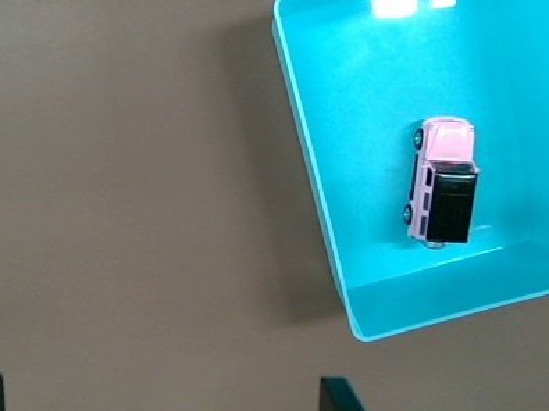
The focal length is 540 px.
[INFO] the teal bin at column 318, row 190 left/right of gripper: Right.
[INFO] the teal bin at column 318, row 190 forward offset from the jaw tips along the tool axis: 32.4 centimeters.
